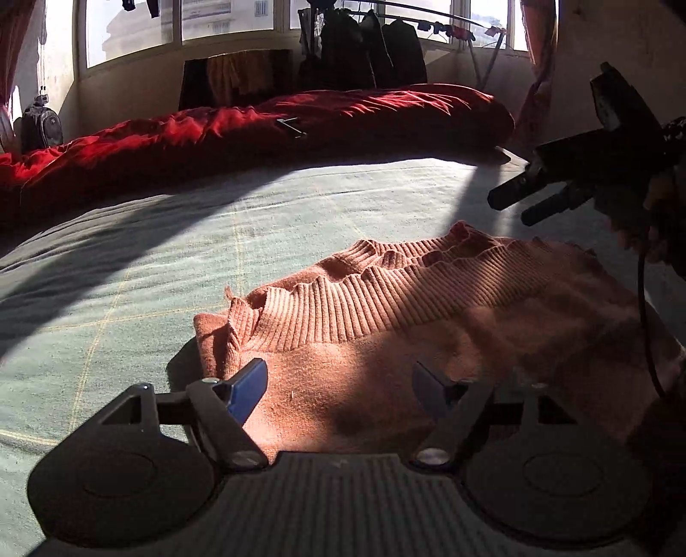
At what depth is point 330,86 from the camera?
1.402 metres

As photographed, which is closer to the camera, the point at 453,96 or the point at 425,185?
the point at 425,185

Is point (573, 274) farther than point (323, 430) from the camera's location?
Yes

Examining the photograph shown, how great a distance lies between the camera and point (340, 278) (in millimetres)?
324

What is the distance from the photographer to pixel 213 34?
1.629 meters

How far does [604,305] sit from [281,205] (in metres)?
0.477

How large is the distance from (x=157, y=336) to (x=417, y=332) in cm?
23.4

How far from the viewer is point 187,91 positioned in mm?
1350

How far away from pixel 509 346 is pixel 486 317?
0.112 ft

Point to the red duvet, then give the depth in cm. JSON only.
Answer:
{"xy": [257, 124], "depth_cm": 70.0}

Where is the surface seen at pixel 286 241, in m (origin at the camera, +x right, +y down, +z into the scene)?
(-0.069, -0.062, 0.409)

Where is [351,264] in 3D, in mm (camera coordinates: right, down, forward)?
(12, -26, 328)

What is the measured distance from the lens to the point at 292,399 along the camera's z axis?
0.643 ft

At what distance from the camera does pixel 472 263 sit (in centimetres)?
33.4

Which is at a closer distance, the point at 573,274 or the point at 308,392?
the point at 308,392

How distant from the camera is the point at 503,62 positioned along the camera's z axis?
1.700 m

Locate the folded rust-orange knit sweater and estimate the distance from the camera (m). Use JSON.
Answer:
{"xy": [428, 309], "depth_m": 0.263}

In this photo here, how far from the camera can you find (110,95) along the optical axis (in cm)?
151.6

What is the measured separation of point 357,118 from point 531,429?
82.0 centimetres
